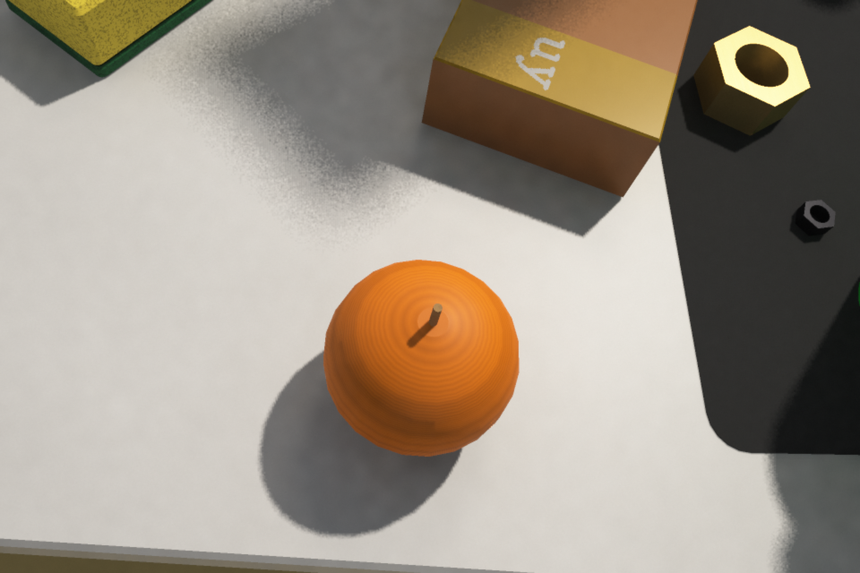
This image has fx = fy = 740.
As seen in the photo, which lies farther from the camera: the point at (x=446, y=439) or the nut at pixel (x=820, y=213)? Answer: the nut at pixel (x=820, y=213)
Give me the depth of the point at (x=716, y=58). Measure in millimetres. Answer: 316 mm
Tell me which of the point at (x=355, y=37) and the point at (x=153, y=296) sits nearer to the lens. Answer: the point at (x=153, y=296)
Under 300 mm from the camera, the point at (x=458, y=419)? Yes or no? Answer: yes
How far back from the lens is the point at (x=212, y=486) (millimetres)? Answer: 234 mm
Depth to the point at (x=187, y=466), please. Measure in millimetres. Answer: 235 mm
